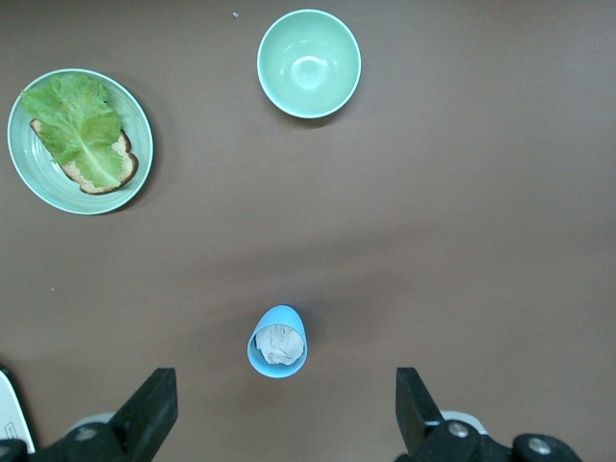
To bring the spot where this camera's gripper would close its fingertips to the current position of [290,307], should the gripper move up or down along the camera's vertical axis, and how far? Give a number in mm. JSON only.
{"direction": "down", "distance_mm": 51}

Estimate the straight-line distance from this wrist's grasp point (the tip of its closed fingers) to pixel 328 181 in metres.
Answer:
0.42

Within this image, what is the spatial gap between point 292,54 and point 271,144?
126mm

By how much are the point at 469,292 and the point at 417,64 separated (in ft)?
1.17

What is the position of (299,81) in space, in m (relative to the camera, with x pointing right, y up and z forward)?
(-0.016, 0.216, 0.523)

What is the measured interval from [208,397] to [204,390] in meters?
0.01

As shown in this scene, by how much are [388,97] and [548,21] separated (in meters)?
0.25

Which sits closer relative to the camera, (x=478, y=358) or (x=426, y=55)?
(x=426, y=55)

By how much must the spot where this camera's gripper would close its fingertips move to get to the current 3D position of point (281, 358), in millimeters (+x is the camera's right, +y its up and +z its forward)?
(-31, -111, 358)

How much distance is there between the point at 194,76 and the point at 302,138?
17.7 centimetres

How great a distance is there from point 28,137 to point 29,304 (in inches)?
10.10

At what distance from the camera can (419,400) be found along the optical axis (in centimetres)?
12.1

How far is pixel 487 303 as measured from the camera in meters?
0.59

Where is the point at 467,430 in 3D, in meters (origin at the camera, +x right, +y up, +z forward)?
(0.043, -0.054, 0.102)

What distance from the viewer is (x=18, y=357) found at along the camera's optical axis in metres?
0.59

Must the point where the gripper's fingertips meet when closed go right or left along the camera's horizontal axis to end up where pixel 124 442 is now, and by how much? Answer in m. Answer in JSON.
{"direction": "left", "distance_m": 0.046}

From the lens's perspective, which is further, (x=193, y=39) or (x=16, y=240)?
(x=16, y=240)

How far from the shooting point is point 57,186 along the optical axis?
0.54 m

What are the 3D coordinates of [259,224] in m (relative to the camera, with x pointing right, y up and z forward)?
(-0.078, 0.016, 0.565)

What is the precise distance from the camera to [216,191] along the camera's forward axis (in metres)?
0.56

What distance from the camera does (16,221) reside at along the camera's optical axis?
557 millimetres

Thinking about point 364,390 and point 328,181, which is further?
point 364,390

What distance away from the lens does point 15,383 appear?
0.60m

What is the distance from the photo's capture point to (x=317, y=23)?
19.24 inches

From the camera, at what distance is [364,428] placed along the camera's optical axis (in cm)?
62.3
